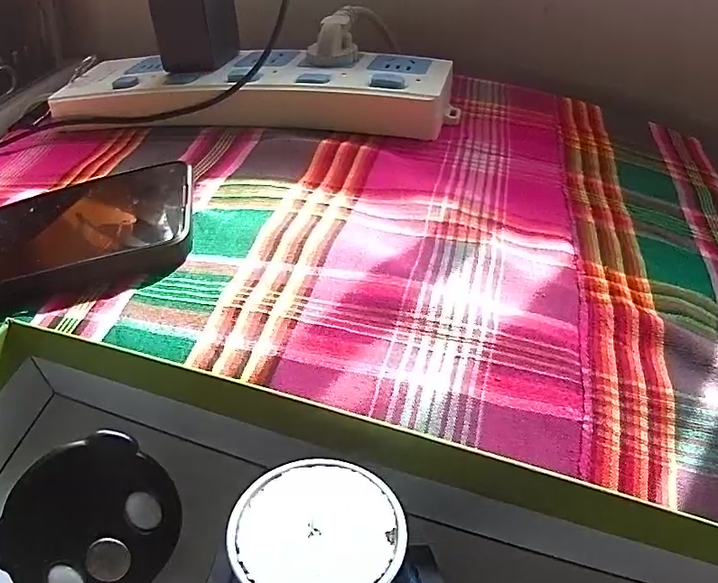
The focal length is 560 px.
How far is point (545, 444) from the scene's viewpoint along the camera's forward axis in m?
0.151

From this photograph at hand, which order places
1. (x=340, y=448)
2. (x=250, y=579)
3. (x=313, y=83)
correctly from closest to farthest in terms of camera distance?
(x=250, y=579), (x=340, y=448), (x=313, y=83)

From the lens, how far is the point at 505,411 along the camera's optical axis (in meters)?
0.160

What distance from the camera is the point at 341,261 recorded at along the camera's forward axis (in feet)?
0.687

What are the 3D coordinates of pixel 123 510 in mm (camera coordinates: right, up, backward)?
(-55, -49, -113)

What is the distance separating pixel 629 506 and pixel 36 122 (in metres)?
0.429

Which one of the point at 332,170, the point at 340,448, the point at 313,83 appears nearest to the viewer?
the point at 340,448

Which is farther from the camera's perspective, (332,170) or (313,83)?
(313,83)

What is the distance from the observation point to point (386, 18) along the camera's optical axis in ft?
1.342

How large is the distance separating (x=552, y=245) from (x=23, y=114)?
0.399 meters

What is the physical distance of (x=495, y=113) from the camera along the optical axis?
12.91 inches

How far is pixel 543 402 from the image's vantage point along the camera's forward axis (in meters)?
0.163

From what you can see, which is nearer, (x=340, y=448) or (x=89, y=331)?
(x=340, y=448)

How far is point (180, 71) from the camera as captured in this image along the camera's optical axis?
0.323m

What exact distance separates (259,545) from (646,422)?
128mm

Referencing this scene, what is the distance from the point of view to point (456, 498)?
0.120m

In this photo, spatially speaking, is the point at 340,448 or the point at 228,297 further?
the point at 228,297

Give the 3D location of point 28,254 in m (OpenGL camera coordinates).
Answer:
(-0.139, 0.022, -0.208)

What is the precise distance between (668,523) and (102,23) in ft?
1.925

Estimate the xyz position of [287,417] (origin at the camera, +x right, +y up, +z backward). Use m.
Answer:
(-0.016, -0.028, -0.122)

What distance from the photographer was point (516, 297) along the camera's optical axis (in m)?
0.199

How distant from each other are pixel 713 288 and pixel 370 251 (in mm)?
154

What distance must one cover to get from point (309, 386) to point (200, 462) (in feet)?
0.133
